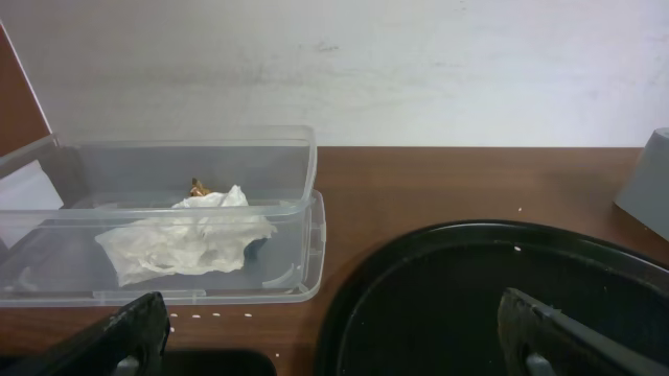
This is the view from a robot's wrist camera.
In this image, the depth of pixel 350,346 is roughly 267 millimeters.
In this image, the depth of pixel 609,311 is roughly 294 millimeters.
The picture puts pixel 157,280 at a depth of 307 millimeters.
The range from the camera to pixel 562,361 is 70 millimeters.
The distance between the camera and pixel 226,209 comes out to 259 millimeters.
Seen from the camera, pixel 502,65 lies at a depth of 548 millimeters.
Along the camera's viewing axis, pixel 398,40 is 535 millimeters out.
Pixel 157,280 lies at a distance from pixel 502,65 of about 571 millimeters.
